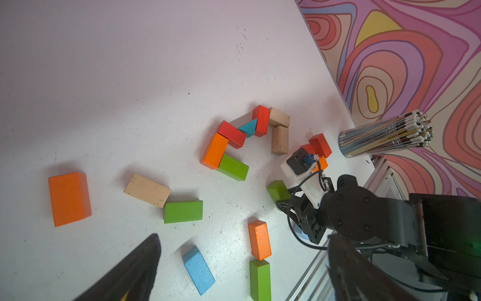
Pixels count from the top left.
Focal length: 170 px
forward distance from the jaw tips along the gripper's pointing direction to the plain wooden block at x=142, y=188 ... 14 cm.
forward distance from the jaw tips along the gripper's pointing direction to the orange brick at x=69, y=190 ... 11 cm.
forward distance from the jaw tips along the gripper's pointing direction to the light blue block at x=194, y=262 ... 10 cm.
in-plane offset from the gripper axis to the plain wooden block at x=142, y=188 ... Left 15 cm, down 8 cm.
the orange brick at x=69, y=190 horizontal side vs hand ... Left.
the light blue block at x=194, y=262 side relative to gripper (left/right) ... Left.
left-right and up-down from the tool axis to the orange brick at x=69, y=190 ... Left 23 cm, down 6 cm.
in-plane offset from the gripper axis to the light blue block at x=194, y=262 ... Left 8 cm, down 19 cm.
